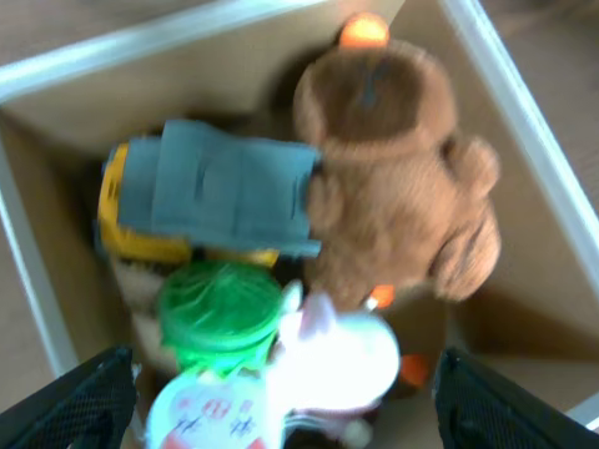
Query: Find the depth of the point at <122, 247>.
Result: It's about 0.181 m away.
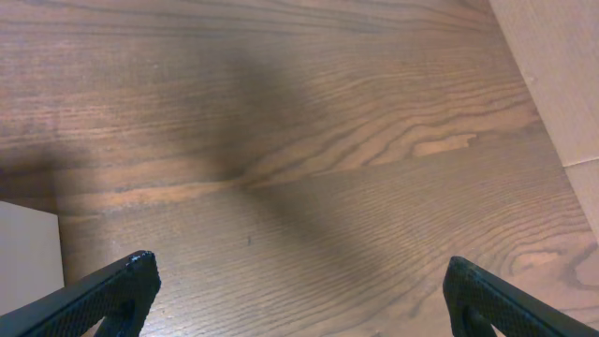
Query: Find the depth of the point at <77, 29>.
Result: It's about 0.319 m away.
